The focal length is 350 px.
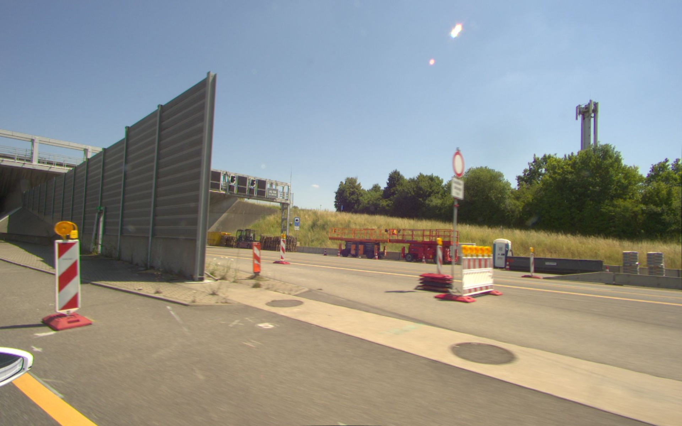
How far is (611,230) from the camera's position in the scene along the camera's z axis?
3967 centimetres

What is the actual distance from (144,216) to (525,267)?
2368 cm

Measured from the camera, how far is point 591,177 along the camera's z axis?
1686 inches

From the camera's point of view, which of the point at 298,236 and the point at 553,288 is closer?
the point at 553,288

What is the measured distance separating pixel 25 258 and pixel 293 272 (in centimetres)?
1131

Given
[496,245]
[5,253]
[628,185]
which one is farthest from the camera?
[628,185]

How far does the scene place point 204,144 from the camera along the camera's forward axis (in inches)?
396

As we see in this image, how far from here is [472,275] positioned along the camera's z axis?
8755 millimetres

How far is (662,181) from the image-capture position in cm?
4284

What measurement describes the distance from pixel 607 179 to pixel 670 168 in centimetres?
1006

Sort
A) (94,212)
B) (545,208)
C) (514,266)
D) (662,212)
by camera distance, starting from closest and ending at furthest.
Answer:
(94,212), (514,266), (662,212), (545,208)

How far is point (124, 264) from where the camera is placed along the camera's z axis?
13127 millimetres

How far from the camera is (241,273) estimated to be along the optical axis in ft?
37.0

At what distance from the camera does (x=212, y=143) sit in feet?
33.1

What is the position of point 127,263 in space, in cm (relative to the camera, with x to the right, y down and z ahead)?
(-830, 163, 1354)

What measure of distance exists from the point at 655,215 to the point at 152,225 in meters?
47.5

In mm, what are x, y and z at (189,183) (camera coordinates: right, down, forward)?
(-4705, -1073, 10803)

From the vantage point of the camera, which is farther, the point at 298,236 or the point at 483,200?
the point at 483,200

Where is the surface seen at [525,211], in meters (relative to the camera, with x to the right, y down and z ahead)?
(25.65, -1.11, 48.51)

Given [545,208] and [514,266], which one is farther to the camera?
[545,208]

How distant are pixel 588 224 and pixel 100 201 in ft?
158

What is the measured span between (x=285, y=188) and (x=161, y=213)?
3891 centimetres

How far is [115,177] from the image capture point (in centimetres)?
1686
